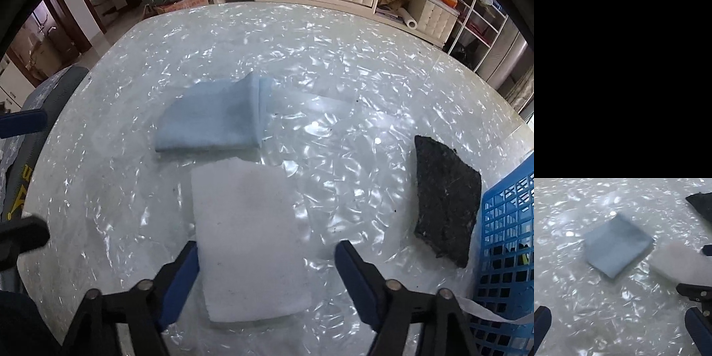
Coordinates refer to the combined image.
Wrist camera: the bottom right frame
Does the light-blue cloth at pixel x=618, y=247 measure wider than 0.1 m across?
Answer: no
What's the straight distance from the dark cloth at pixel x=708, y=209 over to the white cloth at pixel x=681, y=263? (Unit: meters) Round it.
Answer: ~0.15 m
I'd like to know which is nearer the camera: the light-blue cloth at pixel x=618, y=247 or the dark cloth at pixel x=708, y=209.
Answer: the light-blue cloth
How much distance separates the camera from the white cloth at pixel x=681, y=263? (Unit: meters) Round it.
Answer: ~0.19 m
